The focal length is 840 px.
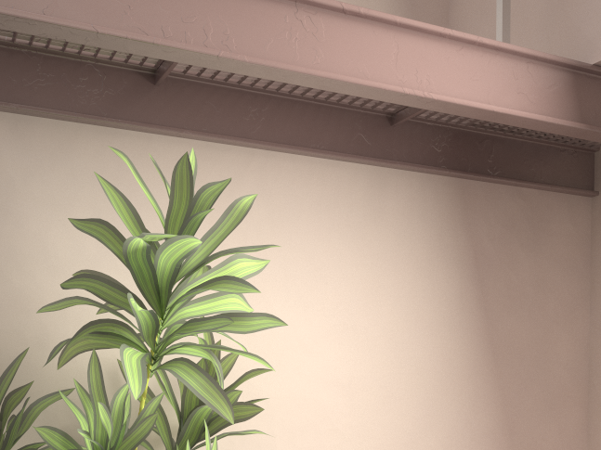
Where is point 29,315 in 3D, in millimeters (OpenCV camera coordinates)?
(-824, 284, 2680)

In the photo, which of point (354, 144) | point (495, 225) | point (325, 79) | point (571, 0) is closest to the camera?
point (325, 79)

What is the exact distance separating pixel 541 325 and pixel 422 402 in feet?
2.19

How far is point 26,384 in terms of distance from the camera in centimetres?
241

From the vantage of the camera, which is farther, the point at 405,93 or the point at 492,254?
the point at 492,254

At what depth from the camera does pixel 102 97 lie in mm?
2876

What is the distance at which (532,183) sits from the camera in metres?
3.49

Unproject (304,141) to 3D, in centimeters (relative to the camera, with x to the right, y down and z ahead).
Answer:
(2, -28, 314)

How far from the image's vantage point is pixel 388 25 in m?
2.52

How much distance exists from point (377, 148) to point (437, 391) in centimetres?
94

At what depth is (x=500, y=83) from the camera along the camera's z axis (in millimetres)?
2651

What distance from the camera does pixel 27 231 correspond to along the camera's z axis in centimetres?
273

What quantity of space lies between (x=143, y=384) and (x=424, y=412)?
1.50 metres

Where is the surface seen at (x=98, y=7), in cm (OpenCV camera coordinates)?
(-46, -48, 219)

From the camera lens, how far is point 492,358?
11.0ft

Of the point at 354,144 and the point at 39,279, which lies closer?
the point at 39,279

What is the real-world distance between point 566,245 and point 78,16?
87.3 inches

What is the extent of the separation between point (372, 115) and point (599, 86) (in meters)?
0.83

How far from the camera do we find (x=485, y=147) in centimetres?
346

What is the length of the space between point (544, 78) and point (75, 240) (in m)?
1.54

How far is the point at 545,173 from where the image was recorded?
3564 millimetres

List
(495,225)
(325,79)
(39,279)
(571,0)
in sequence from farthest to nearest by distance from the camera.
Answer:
(495,225), (571,0), (39,279), (325,79)

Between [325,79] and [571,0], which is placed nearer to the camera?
[325,79]
